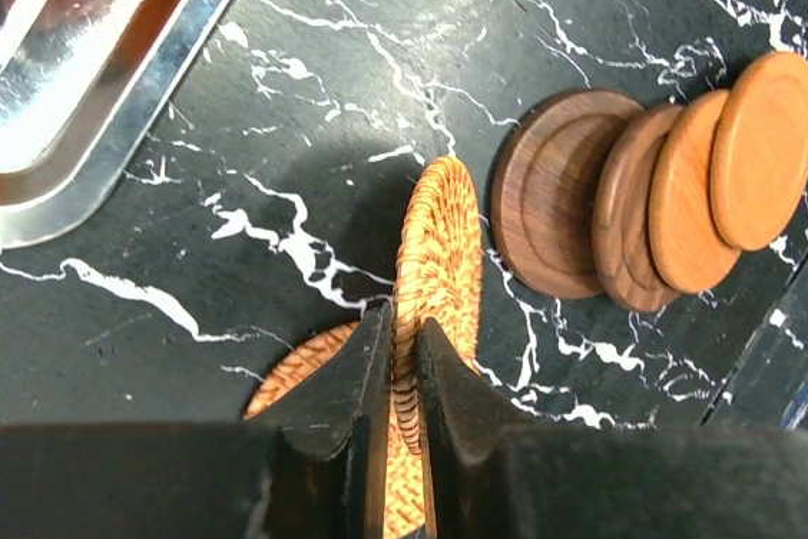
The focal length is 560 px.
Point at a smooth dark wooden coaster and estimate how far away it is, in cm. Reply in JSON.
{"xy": [550, 164], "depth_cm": 22.6}
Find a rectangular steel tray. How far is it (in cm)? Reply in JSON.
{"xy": [63, 92], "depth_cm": 16.7}
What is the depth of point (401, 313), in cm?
13.6
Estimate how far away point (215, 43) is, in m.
0.179
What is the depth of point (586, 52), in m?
0.227
